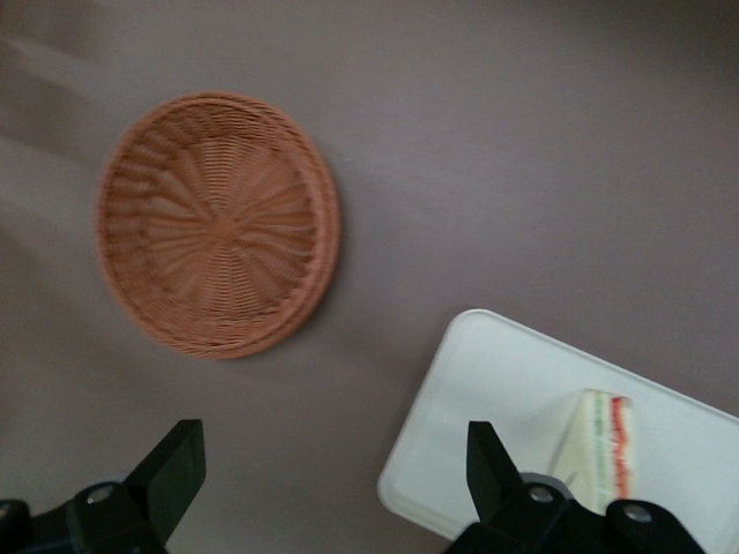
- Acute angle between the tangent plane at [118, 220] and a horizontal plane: 50°
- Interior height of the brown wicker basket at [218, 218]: 4.6 centimeters
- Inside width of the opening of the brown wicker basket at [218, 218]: 26.8 centimeters
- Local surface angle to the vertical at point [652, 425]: 89°
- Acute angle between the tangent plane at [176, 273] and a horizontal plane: 2°
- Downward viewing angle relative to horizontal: 80°
